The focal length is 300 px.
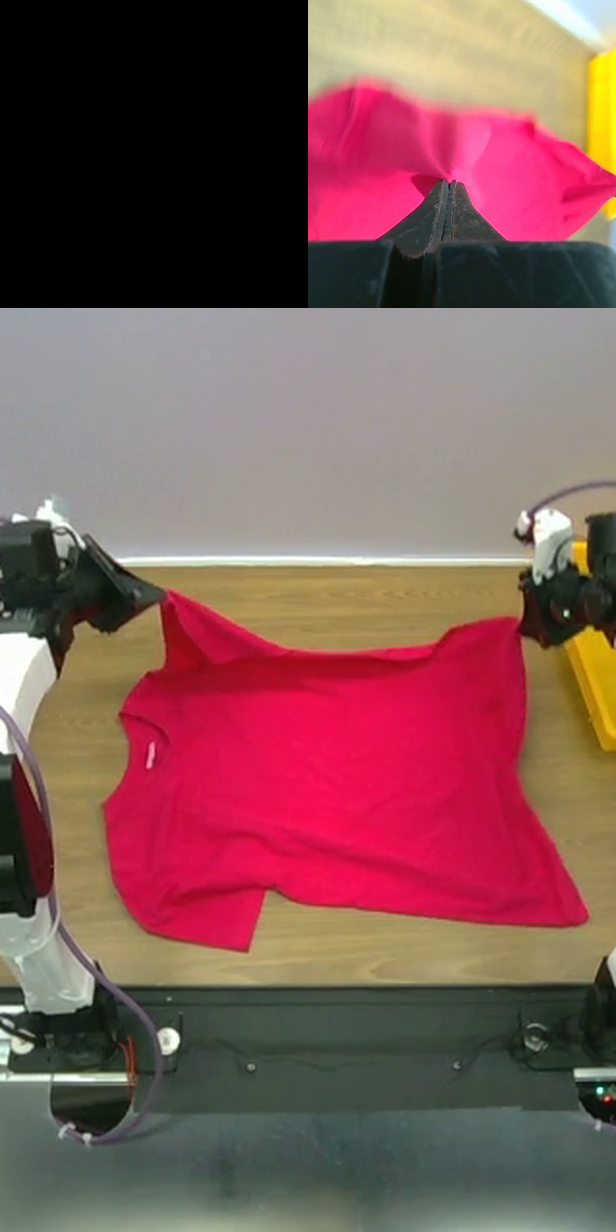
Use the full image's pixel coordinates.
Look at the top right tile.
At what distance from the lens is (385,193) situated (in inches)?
12.01

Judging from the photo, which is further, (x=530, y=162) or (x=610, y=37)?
(x=610, y=37)

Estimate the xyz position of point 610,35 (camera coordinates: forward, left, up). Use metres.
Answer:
(0.651, -0.328, 0.262)

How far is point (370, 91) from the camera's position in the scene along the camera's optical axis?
29.8 centimetres

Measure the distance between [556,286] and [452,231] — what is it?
0.054 m

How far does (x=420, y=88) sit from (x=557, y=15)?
1.205 feet

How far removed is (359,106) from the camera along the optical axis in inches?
11.26

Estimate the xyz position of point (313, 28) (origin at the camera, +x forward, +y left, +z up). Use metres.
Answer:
(0.267, 0.134, 0.114)

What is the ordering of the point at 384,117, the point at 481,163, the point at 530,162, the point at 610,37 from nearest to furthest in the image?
the point at 384,117 → the point at 481,163 → the point at 530,162 → the point at 610,37

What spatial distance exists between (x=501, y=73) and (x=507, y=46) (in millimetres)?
47

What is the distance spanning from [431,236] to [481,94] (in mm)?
371

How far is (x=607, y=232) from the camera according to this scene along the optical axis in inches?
33.22

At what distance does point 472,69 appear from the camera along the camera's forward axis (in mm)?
416

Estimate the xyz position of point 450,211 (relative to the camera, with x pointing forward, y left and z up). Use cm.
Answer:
(10.2, 0.4, -1.9)

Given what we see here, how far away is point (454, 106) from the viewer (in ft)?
1.300

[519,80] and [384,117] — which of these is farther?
[519,80]

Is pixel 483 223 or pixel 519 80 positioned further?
pixel 519 80

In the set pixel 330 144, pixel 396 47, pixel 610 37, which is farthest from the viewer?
pixel 610 37

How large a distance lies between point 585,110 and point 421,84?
18.64 inches

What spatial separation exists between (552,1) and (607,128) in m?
0.285

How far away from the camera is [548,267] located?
0.032 meters

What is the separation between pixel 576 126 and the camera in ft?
2.159

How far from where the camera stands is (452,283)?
3.2 centimetres
